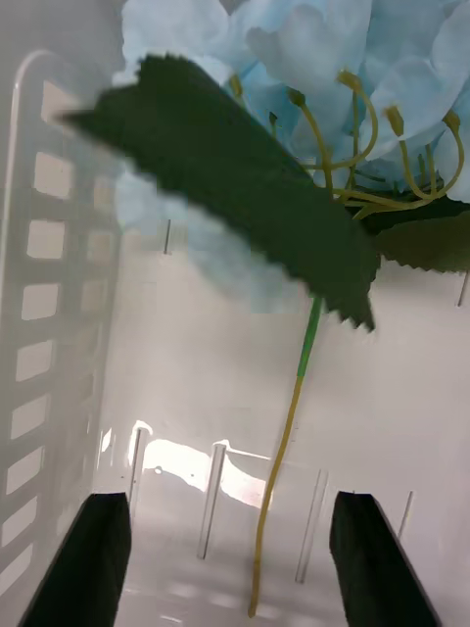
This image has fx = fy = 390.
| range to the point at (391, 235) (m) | 0.196 |
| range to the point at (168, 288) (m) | 0.221 |
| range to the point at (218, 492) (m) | 0.232 |
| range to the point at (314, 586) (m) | 0.230 |
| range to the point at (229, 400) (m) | 0.225 |
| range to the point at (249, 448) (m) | 0.226 |
